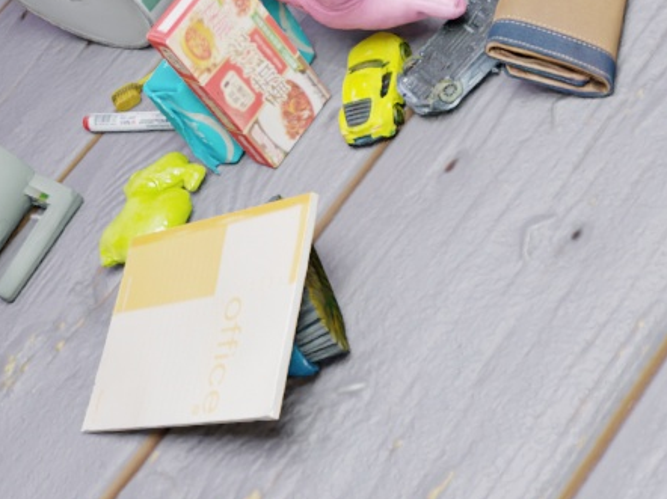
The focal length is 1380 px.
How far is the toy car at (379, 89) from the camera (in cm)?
102.2
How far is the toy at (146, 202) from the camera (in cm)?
104.9
